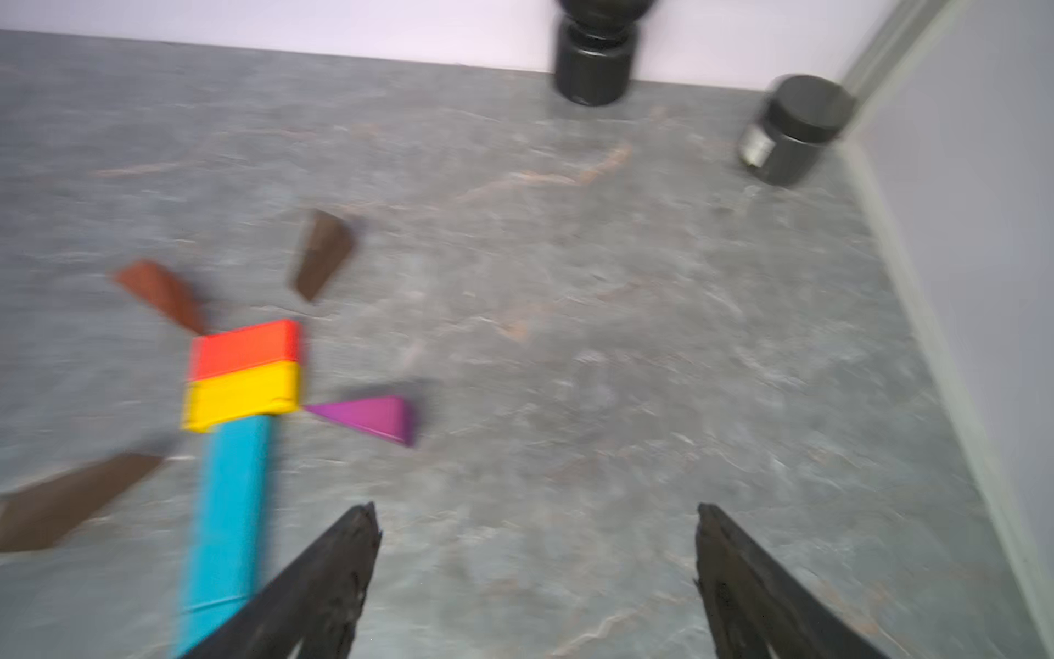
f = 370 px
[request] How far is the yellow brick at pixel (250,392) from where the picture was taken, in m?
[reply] That's 0.237 meters.
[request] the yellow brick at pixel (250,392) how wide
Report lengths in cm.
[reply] 3.0 centimeters
